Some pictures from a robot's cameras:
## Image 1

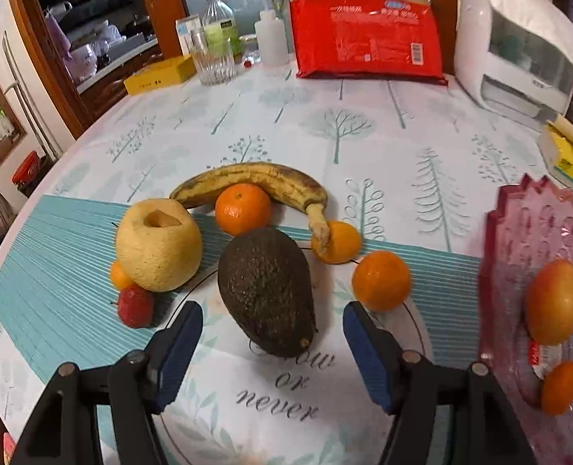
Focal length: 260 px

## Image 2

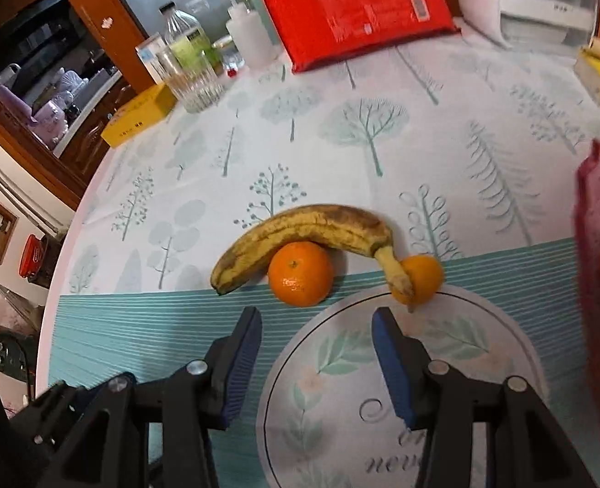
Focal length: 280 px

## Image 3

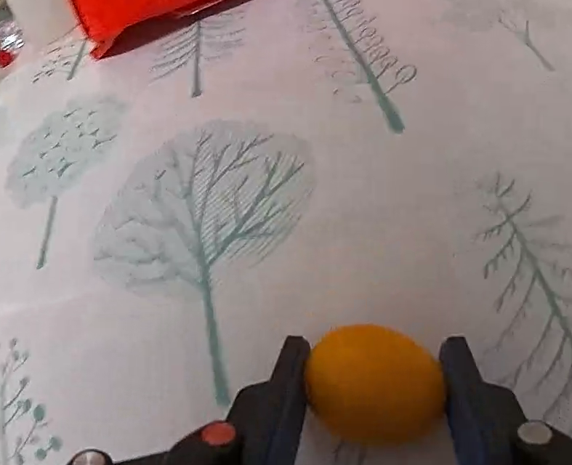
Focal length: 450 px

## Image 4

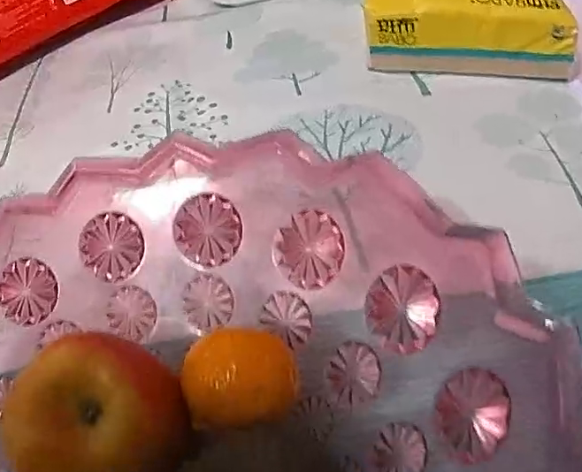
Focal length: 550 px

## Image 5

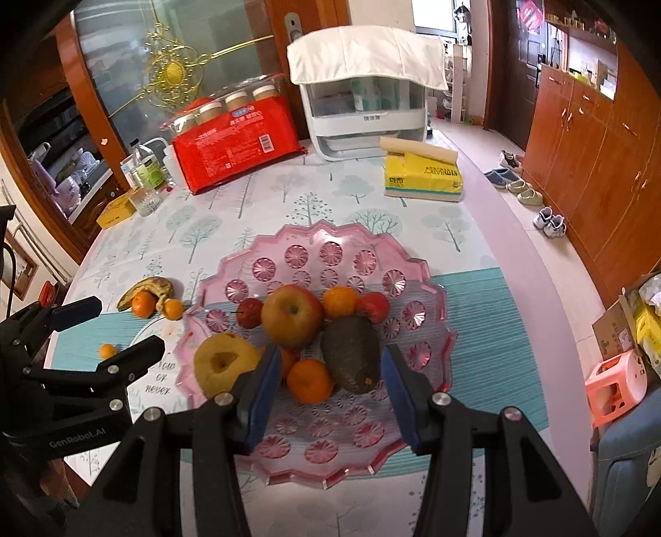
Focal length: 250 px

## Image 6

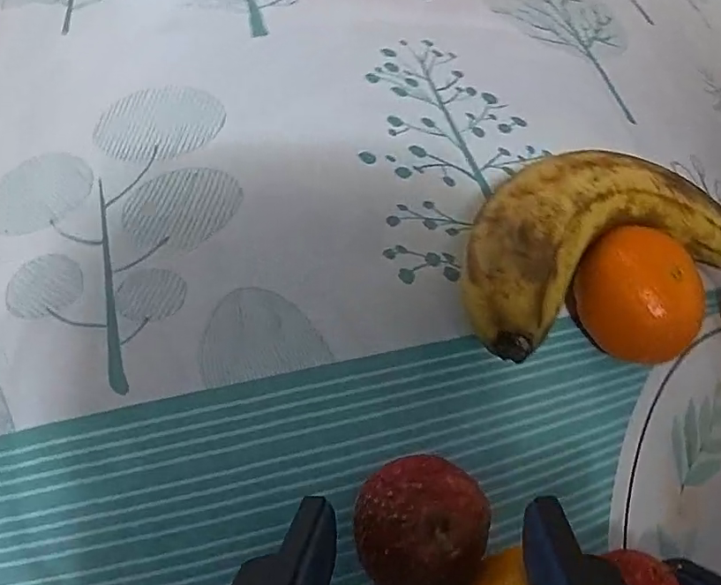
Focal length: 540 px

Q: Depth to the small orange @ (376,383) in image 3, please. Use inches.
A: 3.8 inches
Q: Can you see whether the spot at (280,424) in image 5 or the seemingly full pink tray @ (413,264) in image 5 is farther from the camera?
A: the seemingly full pink tray @ (413,264) in image 5
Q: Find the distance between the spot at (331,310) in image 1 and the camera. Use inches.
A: 6.7 inches
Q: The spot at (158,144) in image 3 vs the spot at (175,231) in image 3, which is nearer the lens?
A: the spot at (175,231) in image 3
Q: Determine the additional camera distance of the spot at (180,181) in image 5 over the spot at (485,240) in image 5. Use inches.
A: 9.8 inches
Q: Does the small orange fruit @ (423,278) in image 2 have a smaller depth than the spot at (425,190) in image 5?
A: yes
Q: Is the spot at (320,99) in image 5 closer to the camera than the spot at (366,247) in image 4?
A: no
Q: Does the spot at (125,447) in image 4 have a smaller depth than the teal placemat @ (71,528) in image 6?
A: no
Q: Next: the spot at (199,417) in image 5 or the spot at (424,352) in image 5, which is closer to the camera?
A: the spot at (199,417) in image 5
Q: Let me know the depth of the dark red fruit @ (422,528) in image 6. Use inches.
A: 4.2 inches
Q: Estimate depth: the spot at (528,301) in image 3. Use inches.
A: 4.9 inches
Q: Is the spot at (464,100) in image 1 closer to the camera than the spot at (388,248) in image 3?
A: no
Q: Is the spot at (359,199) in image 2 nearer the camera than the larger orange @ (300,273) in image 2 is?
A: no
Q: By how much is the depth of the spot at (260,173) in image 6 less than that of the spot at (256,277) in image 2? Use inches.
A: 2.4 inches
